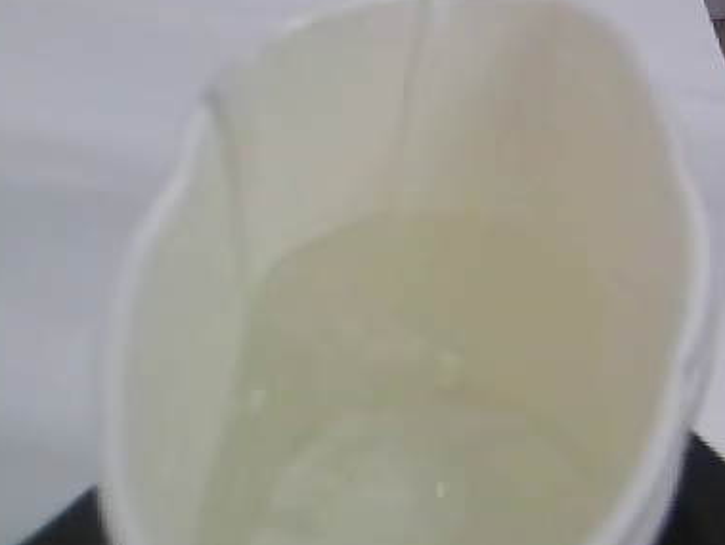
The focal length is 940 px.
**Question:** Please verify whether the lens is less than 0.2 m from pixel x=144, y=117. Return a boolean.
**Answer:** False

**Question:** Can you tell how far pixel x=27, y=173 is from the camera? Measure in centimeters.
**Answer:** 29.2 cm

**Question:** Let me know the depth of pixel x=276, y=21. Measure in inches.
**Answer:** 14.9 in

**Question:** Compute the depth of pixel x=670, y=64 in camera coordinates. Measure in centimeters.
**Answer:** 39.8 cm

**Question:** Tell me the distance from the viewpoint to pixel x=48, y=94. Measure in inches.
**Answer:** 12.7 in

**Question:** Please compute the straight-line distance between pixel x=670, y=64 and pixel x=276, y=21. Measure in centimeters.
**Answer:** 17.0 cm

